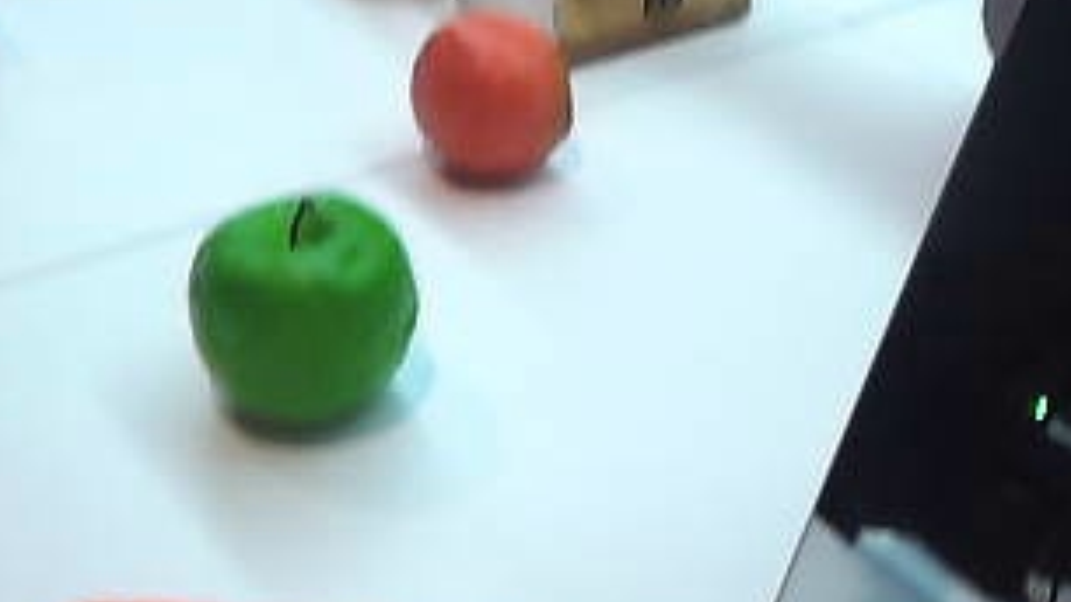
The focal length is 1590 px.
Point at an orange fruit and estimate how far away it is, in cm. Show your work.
Location: (491, 99)
Opposite edges: (491, 12), (491, 180)
Apparent size = 180 - 12 = 168 px
Physical size ~ 7.5 cm
Distance from the camera = focal length * physical size / apparent size = 1590 * 7.5 / 168 = 71.0 cm
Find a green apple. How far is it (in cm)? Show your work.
Location: (299, 285)
Opposite edges: (269, 203), (341, 418)
Apparent size = sqrt((341 - 269)**2 + (418 - 203)**2) = 227 px
Physical size ~ 8.1 cm
Distance from the camera = focal length * physical size / apparent size = 1590 * 8.1 / 227 = 56.7 cm
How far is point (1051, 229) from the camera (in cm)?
40.5
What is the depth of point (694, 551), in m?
0.534
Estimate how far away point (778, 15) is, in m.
0.913
